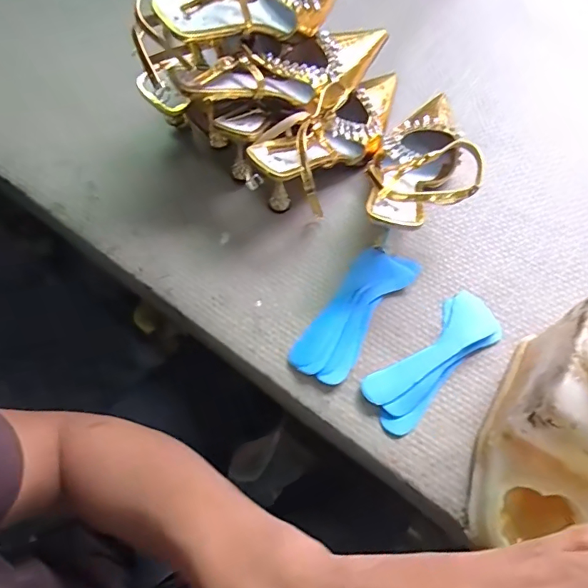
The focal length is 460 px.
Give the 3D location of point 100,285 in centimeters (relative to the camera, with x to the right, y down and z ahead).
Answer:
(-58.1, -2.5, 139.7)

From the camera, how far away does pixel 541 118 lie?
24.06 inches

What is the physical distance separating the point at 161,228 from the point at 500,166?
1.364 ft

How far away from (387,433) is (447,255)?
0.21 m

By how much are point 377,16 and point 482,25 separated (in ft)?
0.57

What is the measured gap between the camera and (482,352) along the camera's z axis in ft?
1.51

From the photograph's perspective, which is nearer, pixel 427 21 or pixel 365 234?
pixel 365 234

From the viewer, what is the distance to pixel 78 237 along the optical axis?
1.756 ft

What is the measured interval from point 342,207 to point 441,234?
0.383 feet

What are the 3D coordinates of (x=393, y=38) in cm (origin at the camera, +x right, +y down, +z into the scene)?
(13.1, -33.7, 61.1)

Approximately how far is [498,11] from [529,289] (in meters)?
0.45

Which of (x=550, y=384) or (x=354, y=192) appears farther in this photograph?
(x=354, y=192)

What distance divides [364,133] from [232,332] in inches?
10.89

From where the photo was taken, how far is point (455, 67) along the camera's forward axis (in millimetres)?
628

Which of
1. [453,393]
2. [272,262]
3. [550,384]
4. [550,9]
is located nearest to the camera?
[550,384]

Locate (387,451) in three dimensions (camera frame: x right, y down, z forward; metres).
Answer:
(0.084, 0.142, 0.418)

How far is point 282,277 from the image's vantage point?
0.50 m

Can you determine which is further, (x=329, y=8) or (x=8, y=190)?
(x=8, y=190)

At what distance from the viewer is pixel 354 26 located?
0.56 meters

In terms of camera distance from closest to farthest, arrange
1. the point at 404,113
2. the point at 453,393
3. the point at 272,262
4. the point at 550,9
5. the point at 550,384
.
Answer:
the point at 550,384 → the point at 453,393 → the point at 272,262 → the point at 404,113 → the point at 550,9

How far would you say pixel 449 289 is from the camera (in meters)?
0.49

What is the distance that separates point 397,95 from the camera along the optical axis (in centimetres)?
60.1

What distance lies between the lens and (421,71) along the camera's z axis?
61.1 cm
